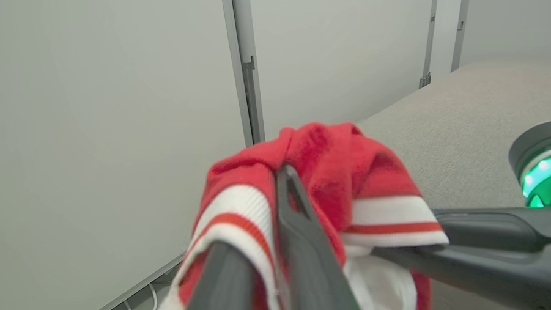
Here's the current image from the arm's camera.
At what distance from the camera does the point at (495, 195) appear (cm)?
40 centimetres
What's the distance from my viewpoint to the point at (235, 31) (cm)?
69 centimetres
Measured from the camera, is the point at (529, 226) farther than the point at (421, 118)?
no
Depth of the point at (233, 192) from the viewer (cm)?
9 centimetres
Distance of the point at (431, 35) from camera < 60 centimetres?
no
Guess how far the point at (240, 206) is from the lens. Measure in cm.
8 centimetres
